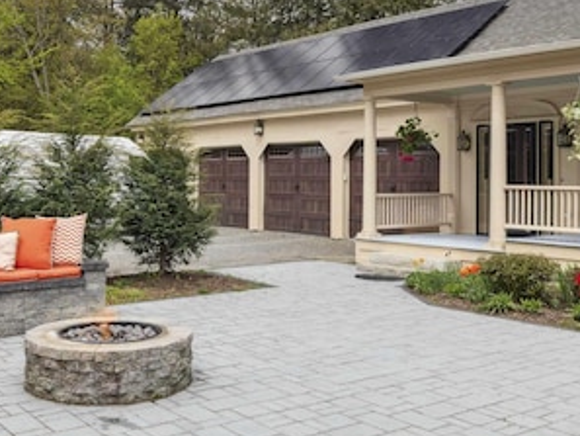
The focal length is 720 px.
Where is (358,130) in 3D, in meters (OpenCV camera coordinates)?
(1.39, -1.84, 15.17)

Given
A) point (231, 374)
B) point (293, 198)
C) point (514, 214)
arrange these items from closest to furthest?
point (231, 374) < point (514, 214) < point (293, 198)

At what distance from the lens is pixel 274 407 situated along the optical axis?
16.4ft

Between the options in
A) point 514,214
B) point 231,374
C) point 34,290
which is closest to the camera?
point 231,374

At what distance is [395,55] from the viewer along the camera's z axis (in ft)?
49.2

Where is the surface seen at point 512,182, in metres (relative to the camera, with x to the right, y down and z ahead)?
(3.75, -0.62, 12.76)

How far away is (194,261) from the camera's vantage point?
1243 centimetres

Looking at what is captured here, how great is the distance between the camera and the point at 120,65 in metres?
26.1

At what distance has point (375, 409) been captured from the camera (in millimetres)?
5013

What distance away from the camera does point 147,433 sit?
4.42 meters

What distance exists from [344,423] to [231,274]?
6654mm

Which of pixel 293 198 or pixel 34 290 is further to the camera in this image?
pixel 293 198

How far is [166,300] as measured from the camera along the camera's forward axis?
9.15m

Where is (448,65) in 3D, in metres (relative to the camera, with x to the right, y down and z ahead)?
(2.23, -2.19, 10.51)

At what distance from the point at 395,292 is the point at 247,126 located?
8.82 m

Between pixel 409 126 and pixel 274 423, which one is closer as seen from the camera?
pixel 274 423

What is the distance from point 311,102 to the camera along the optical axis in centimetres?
1598

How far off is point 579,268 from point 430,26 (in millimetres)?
7946

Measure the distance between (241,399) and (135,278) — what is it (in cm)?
587

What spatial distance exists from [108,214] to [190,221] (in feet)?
4.15

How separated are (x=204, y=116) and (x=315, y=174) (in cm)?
417

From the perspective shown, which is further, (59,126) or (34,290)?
(59,126)

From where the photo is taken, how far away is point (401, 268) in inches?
448
